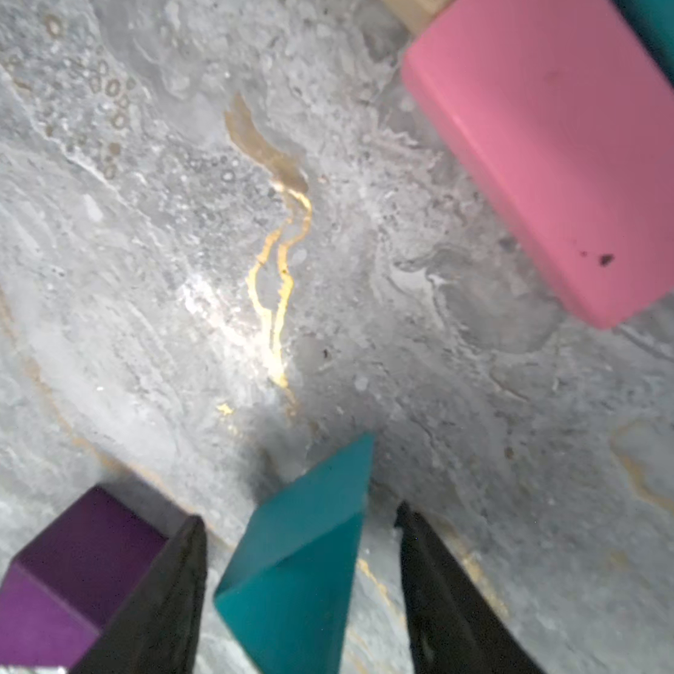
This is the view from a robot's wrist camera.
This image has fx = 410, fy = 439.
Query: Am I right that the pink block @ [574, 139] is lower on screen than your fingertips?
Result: no
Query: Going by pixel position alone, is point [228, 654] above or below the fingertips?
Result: below
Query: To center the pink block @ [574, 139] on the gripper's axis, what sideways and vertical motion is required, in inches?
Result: 1.9 inches right, then 3.2 inches up
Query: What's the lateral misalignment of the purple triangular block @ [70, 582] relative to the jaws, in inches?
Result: 2.3 inches left
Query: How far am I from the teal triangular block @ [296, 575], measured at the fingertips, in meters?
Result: 0.014 meters
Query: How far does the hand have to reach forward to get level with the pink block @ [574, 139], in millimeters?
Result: 15 millimeters
